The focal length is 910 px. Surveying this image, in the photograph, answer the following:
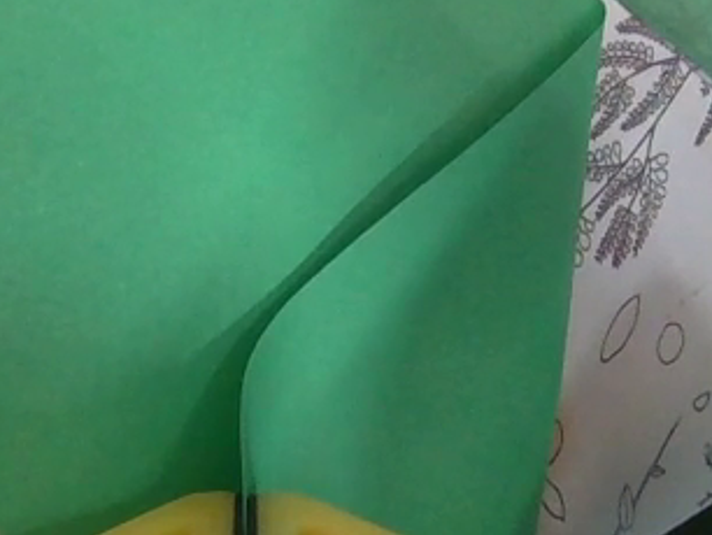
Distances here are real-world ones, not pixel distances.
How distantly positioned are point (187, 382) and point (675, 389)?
0.081 metres

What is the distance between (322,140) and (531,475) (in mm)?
53

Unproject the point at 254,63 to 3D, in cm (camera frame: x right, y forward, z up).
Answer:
(-1.1, 9.4, 2.1)

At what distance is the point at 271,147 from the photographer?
9.6cm

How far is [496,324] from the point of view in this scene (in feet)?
0.380

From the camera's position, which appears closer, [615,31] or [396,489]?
[396,489]

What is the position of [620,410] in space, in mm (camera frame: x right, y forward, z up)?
(36, 134, -20)

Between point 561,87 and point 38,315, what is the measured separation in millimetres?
73

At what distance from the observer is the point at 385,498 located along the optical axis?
107mm

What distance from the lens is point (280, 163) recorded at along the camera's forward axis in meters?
0.096

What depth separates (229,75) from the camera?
0.303ft

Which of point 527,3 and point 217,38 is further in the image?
point 527,3

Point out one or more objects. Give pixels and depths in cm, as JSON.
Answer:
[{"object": "paper", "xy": [80, 43], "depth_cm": 8.3}]

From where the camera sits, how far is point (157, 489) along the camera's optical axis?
90 millimetres

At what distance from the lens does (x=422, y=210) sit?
0.107m

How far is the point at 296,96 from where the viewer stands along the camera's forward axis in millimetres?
97

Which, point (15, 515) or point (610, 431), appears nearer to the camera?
point (15, 515)

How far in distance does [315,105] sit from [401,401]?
0.116 ft
